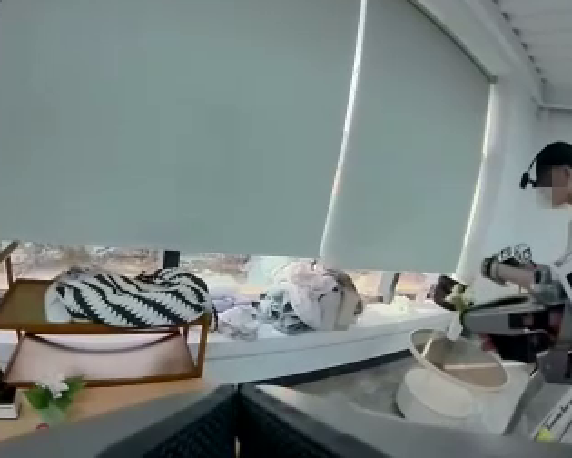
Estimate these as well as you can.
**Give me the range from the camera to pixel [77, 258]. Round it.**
Around 123 centimeters.

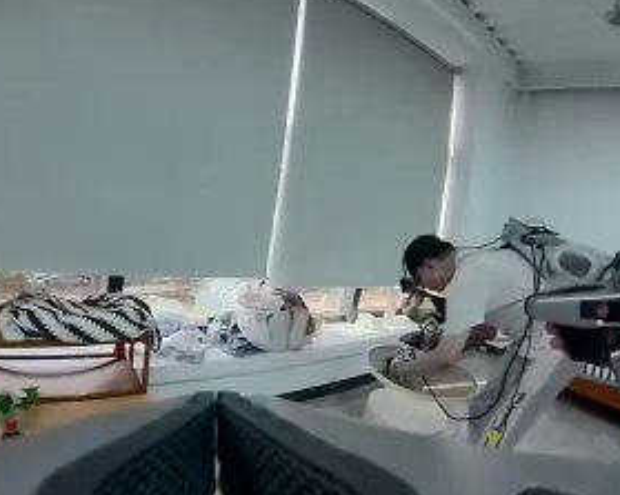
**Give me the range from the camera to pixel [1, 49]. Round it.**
Around 83 centimeters.

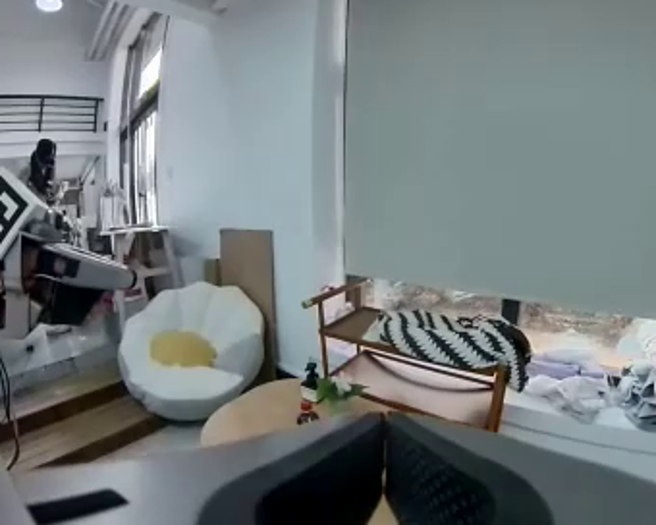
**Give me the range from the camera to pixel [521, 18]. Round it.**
Around 82 centimeters.

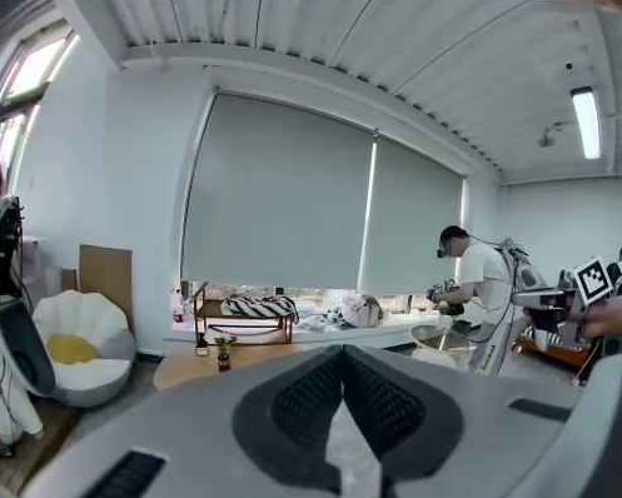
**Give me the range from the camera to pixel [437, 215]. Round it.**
Around 219 centimeters.

